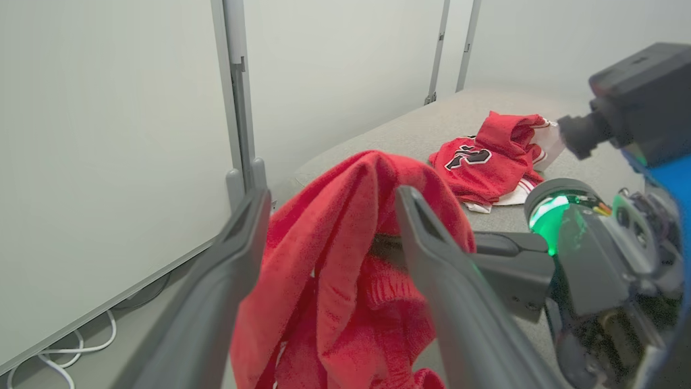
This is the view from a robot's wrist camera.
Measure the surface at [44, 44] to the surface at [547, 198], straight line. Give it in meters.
About 0.652 meters.
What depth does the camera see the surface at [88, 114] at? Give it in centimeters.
About 52.6 centimeters.
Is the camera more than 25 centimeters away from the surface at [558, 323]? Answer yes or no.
No.
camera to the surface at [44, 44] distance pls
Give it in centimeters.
About 44.7 centimeters.
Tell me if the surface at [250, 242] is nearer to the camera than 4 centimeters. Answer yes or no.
No.
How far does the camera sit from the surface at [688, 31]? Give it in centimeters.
About 93.6 centimeters.
